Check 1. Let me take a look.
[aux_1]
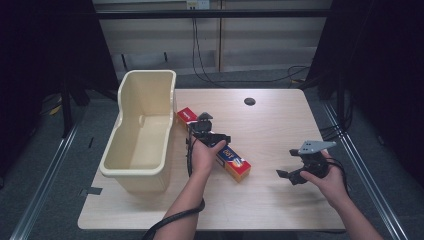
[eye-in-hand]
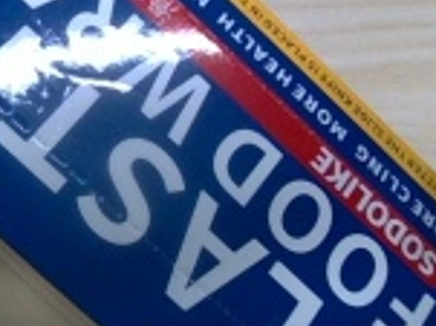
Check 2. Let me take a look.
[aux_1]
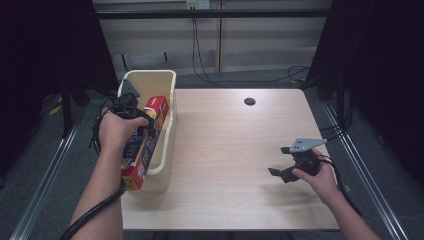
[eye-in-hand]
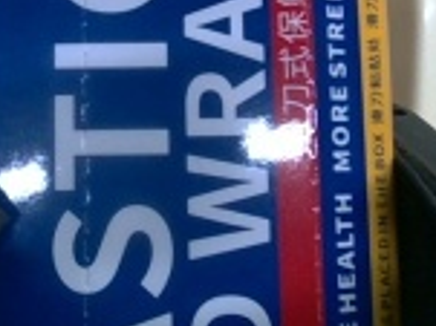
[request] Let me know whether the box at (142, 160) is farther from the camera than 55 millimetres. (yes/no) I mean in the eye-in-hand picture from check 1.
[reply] yes
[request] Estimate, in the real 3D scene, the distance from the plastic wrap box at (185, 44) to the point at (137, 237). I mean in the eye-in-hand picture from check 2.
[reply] Estimated: 26 millimetres.
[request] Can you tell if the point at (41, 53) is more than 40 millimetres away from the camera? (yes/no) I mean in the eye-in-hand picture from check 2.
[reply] yes
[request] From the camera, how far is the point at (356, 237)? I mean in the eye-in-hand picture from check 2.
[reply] Depth: 87 millimetres.
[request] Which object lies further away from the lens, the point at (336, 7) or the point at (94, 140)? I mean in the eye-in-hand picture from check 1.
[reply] The point at (336, 7), by depth.
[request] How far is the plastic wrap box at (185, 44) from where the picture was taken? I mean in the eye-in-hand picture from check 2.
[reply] Close to 82 millimetres.
